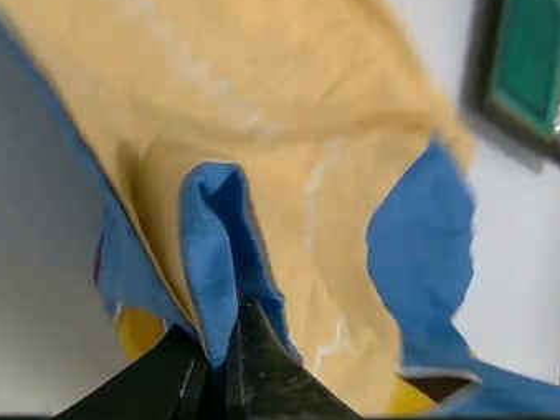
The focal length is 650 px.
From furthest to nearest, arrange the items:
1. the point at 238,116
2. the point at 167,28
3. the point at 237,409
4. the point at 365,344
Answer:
1. the point at 365,344
2. the point at 238,116
3. the point at 167,28
4. the point at 237,409

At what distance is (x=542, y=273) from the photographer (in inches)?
30.15

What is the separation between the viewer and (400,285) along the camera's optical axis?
486 mm

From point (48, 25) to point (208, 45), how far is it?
0.10 m

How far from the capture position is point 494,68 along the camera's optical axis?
61.0 cm

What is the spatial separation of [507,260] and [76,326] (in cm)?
50.5

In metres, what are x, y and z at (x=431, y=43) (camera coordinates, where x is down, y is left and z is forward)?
(-0.139, -0.127, 0.552)

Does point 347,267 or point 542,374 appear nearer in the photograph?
point 347,267

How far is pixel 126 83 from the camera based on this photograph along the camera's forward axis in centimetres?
30.8

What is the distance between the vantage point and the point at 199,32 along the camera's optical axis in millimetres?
346

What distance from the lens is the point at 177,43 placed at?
1.099 ft

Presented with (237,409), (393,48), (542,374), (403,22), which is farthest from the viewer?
(542,374)

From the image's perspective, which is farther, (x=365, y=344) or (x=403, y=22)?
(x=403, y=22)

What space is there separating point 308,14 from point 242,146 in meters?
0.11

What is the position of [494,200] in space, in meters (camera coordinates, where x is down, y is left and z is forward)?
(-0.009, -0.215, 0.660)

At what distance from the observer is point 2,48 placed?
284 mm

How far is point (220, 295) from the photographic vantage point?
0.414 ft

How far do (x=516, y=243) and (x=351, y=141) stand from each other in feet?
1.10

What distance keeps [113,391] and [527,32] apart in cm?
66.0

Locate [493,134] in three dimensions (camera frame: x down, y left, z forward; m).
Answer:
(-0.073, -0.209, 0.648)

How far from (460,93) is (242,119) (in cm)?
28.9

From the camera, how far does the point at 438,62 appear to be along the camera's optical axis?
56.1 centimetres

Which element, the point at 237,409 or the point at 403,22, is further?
the point at 403,22
